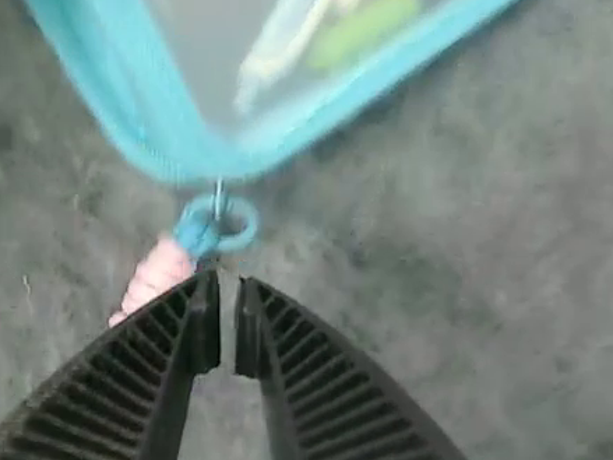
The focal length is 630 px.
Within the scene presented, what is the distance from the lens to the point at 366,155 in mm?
214

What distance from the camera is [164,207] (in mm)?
204

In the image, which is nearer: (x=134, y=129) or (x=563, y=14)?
(x=134, y=129)

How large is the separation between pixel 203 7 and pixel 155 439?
0.502ft

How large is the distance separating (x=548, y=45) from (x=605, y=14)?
0.025 m

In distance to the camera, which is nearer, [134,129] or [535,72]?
[134,129]

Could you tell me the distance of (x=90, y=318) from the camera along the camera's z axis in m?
0.201

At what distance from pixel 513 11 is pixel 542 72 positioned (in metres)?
0.024

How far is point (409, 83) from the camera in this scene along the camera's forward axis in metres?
0.217

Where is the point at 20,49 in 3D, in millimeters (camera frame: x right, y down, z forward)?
(-93, -59, 199)

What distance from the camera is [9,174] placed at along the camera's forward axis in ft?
0.650

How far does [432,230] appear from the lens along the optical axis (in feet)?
0.714

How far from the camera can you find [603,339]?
22.6cm

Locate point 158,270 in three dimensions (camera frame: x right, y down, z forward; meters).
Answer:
(-0.048, 0.013, 0.201)

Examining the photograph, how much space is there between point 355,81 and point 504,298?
90 mm

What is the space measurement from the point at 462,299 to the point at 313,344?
0.116m

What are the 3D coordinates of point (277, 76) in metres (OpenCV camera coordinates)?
(-0.010, -0.052, 0.209)

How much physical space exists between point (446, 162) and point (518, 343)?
6.6 centimetres

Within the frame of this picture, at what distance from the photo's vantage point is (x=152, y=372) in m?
0.104

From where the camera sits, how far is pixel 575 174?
225mm
